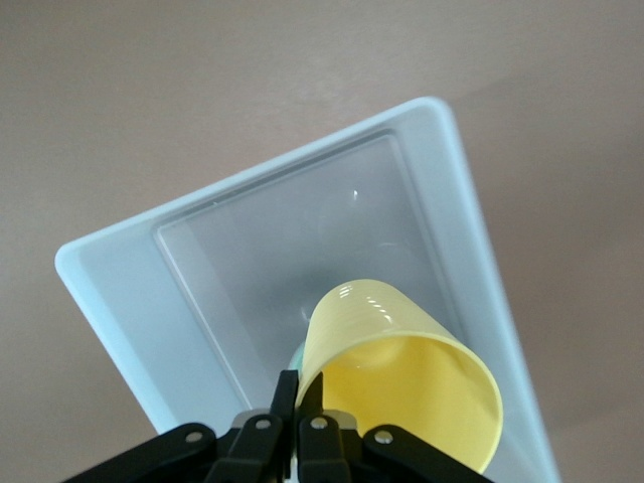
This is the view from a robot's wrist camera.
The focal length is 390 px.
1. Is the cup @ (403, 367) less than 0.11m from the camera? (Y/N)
N
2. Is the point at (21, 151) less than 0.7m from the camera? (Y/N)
Y
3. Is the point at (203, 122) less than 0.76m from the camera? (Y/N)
Y
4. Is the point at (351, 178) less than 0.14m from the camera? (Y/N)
N
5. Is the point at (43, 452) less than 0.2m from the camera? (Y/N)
N
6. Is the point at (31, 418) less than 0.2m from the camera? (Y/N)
N
